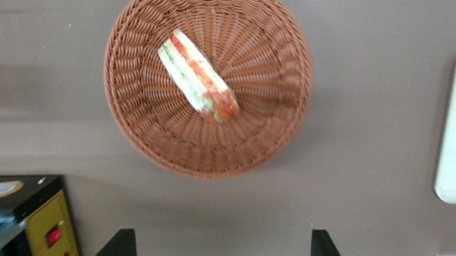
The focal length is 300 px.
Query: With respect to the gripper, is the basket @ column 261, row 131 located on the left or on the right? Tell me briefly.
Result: Going by the photo, right.
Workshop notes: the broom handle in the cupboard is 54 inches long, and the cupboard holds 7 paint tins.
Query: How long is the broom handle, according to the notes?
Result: 54 inches
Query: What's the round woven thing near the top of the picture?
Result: It's a wicker-style basket.
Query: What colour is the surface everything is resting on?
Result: The surface is grey.
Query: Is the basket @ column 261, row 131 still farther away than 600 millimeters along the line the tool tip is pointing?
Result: no
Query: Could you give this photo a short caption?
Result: Wrapped snack in a woven basket
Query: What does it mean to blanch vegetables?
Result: Boil briefly, then cool in ice water
